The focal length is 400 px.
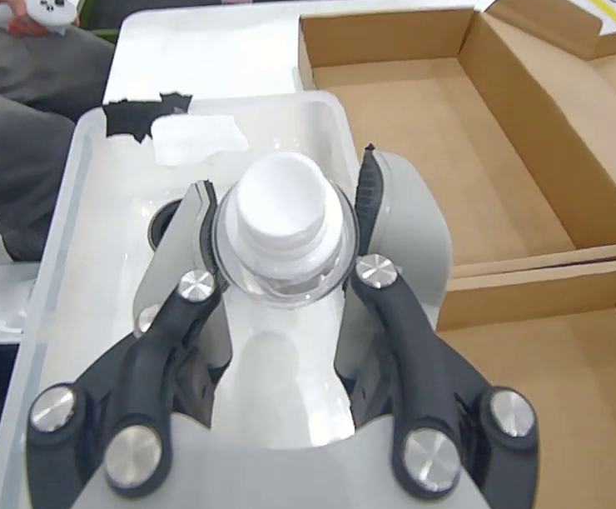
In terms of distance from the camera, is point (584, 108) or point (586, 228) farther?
point (584, 108)

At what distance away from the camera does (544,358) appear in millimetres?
306

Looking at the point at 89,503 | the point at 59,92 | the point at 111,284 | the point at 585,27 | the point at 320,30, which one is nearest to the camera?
the point at 89,503

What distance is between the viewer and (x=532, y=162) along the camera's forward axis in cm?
38.3

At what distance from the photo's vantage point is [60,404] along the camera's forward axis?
2.93 inches

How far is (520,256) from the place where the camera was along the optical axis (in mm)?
344

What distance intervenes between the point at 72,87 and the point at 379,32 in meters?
0.503

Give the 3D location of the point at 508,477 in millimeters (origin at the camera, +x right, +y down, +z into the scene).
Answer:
(32, 35, 68)

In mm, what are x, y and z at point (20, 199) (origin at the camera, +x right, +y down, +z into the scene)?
(-381, -70, 507)

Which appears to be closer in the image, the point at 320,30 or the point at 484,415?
the point at 484,415

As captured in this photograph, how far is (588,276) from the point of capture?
0.877 ft

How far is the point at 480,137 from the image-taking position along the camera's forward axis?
0.408 metres

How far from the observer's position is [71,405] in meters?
0.074

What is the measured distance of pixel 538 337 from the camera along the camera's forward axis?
31.3 cm

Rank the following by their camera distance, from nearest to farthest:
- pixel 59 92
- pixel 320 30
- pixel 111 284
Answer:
pixel 111 284 < pixel 320 30 < pixel 59 92

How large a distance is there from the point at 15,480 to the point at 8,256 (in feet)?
1.845

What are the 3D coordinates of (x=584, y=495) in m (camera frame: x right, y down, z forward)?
(0.175, 0.153, 0.268)

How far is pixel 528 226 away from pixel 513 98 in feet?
0.461

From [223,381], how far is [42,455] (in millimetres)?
235

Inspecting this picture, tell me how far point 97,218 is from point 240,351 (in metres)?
0.176

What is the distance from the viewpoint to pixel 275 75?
0.456 metres

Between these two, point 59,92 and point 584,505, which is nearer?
point 584,505

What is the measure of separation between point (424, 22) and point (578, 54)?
23.7 cm
